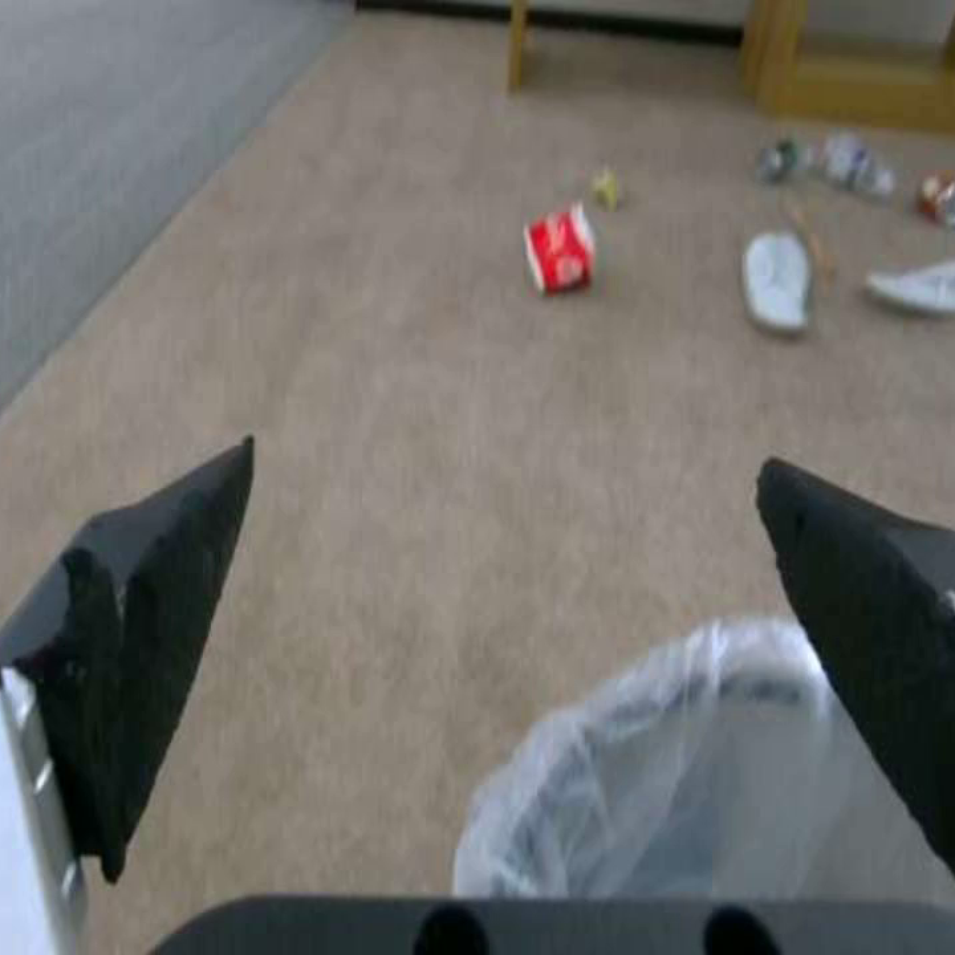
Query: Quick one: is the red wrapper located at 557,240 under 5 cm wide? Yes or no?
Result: No.
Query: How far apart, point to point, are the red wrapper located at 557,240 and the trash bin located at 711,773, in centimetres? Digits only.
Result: 83.9
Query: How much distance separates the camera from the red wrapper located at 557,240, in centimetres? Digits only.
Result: 101.8
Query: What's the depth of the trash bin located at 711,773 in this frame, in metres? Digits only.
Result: 0.272
